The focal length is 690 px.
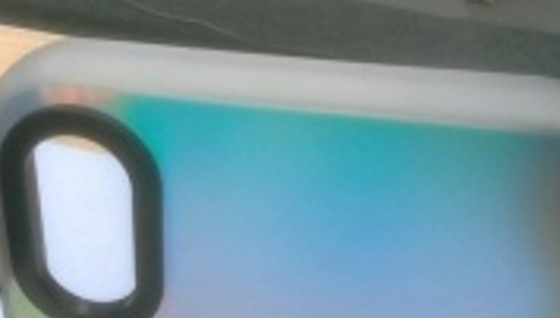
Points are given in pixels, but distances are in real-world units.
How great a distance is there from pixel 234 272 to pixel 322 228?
1.1 cm

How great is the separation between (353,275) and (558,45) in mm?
1576

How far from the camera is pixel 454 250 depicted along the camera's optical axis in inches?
2.95

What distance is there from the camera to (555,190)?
0.071m

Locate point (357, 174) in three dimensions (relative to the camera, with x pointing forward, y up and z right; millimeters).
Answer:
(70, -1, 7)

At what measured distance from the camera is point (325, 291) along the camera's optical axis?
0.256 ft

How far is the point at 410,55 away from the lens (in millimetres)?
1450

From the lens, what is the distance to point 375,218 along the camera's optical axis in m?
0.073

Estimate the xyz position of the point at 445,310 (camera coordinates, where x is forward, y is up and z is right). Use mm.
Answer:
(79, -16, 18)

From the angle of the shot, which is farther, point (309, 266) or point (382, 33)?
point (382, 33)

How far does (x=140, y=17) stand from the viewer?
144.3 centimetres

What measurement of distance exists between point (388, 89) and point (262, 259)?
0.023 m

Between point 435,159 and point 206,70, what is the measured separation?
2.4cm

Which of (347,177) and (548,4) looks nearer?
(347,177)

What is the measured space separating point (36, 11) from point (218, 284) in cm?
147.8

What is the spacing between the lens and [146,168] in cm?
6.9

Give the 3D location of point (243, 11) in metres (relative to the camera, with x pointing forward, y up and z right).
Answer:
(1.491, 0.328, -0.082)

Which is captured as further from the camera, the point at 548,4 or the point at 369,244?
the point at 548,4

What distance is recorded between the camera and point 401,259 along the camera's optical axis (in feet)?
0.248

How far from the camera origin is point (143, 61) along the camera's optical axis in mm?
66
